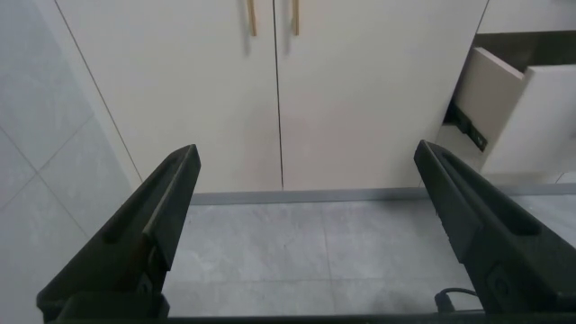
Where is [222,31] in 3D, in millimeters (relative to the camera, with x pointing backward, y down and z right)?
(-589, -270, -134)

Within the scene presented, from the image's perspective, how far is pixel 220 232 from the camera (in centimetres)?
93.5

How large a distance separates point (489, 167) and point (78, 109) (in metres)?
0.909

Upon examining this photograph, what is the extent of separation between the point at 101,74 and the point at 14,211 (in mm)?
318

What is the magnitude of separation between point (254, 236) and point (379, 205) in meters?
0.435

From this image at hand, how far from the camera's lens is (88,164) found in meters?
0.663

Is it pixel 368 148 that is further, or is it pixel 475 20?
pixel 368 148

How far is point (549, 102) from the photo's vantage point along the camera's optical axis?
0.524 m

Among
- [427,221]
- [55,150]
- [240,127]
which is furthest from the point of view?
[427,221]

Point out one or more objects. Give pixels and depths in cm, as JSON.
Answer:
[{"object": "open drawer", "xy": [504, 99], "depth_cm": 55.8}, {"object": "cabinet doors", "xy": [270, 81], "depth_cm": 66.6}]

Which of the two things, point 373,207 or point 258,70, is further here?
point 373,207

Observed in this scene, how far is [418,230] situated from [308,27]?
0.706m

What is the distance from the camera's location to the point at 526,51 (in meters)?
0.645

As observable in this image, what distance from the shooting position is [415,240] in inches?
35.78

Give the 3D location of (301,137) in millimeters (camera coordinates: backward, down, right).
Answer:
(-779, -76, 32)

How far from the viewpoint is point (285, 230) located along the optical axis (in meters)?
0.940

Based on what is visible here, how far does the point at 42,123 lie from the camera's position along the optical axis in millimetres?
538

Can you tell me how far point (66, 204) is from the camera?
58.8cm
